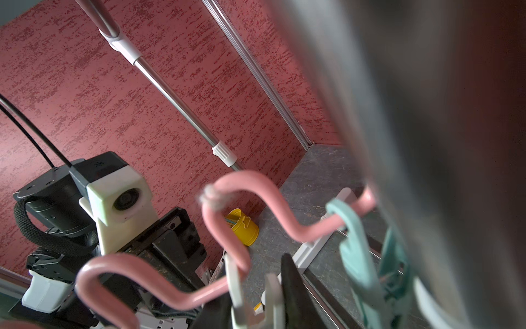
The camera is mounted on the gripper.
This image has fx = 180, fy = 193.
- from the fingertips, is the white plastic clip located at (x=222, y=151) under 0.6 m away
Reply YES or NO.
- YES.
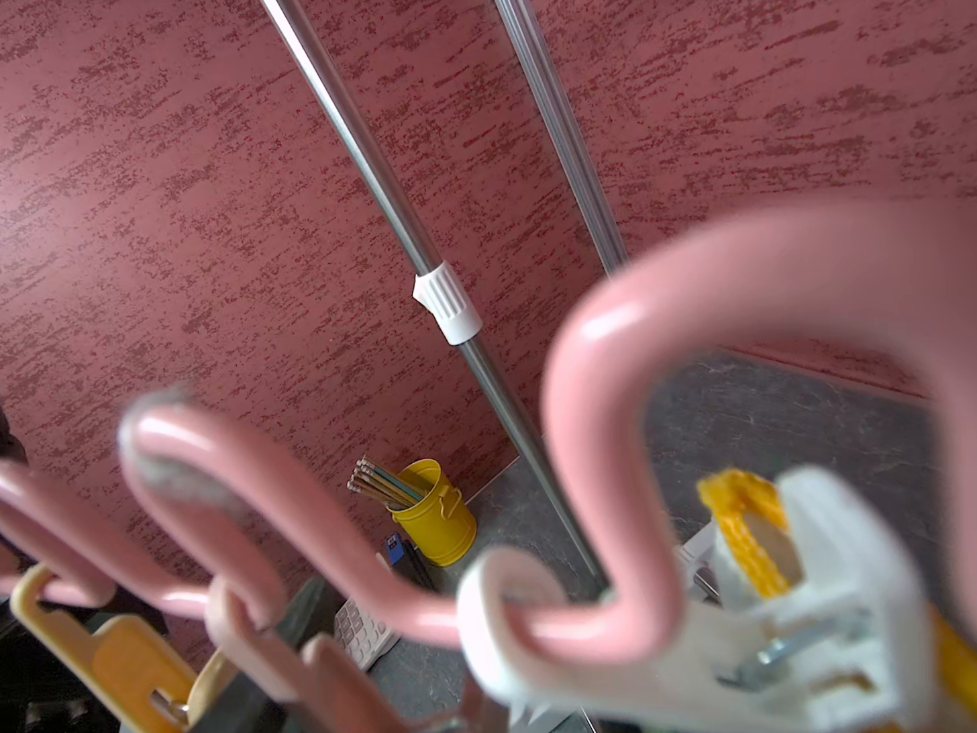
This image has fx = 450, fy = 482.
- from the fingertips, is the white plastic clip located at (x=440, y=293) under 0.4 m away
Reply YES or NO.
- YES.
